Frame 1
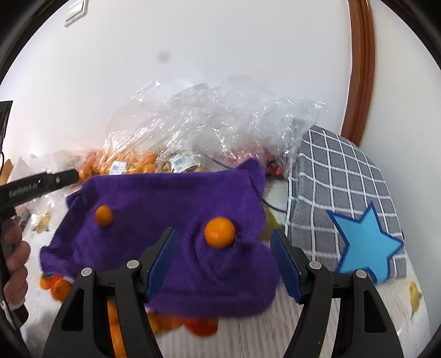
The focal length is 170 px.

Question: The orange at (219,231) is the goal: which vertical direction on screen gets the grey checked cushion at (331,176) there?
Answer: down

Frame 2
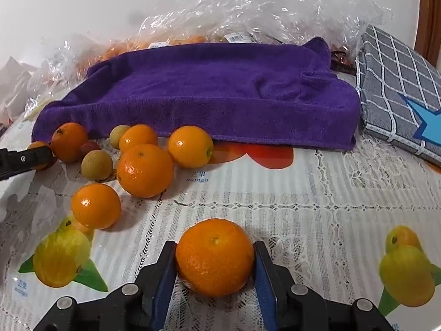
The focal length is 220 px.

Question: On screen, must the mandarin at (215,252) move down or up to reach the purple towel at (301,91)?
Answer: up

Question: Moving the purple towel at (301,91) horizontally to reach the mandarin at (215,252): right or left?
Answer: left

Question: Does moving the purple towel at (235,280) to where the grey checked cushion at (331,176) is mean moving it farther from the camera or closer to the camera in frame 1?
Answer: farther

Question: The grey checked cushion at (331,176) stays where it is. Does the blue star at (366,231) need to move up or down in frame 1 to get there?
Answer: up

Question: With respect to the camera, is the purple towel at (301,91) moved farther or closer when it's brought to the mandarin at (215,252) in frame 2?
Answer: closer

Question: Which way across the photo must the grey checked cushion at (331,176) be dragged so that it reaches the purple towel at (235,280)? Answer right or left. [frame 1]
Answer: left

